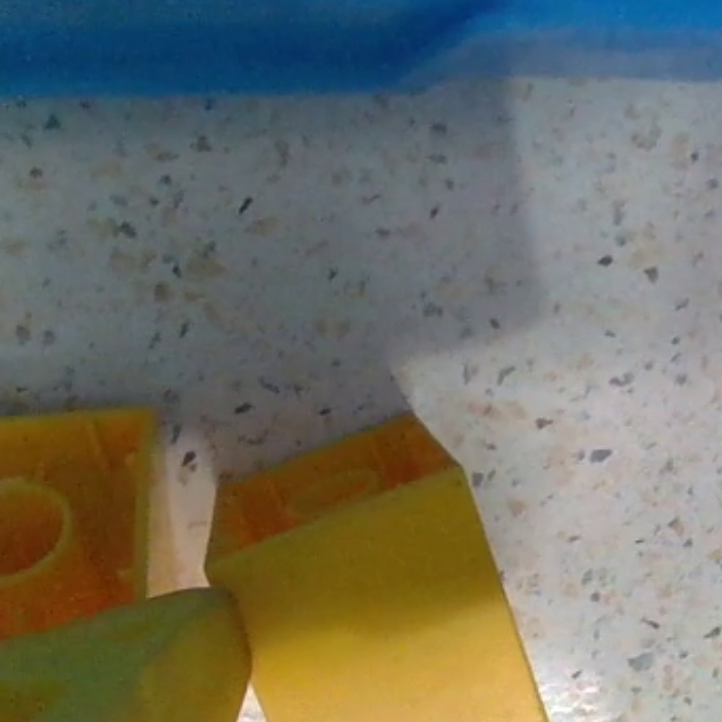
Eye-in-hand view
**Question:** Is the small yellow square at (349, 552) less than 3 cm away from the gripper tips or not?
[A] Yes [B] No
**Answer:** A

